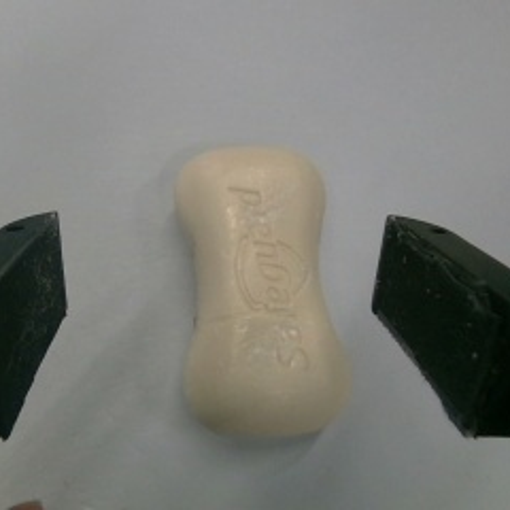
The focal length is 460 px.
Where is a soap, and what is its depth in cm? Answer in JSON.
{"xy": [268, 372], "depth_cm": 13.2}
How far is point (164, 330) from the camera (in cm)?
16.4
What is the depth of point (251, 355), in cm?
13.3
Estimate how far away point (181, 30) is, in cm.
19.5
